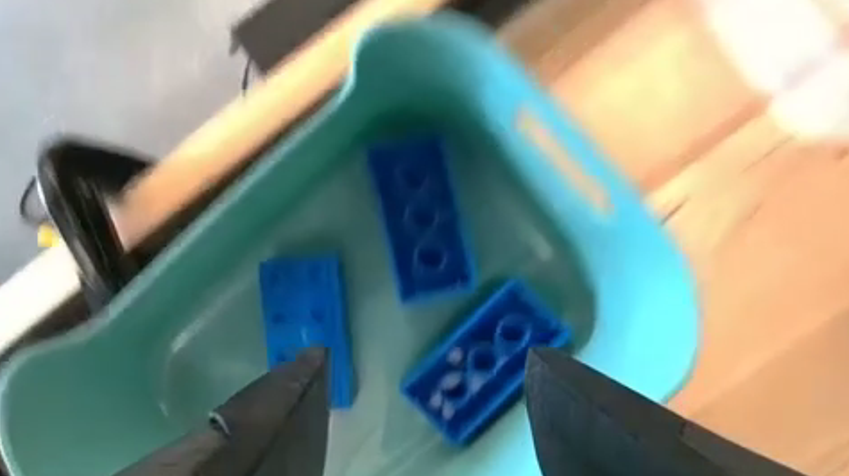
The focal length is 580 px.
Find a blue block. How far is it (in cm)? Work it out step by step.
Location: (463, 385)
Edge pixels: (430, 418), (543, 306)
Size in the image = sqrt((543 - 430)^2 + (418 - 306)^2) = 159 px
Real size: about 6.4 cm
Distance from the camera = focal length * real size / size in the image = 580 * 6.4 / 159 = 23.3 cm
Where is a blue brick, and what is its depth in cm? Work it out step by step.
Location: (430, 258)
Edge pixels: (403, 140), (439, 293)
Size in the image = sqrt((439 - 403)^2 + (293 - 140)^2) = 157 px
Real size: about 6.3 cm
Distance from the camera = focal length * real size / size in the image = 580 * 6.3 / 157 = 23.3 cm
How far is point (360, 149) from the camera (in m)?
0.243
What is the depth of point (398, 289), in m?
0.232
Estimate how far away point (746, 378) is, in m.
0.248
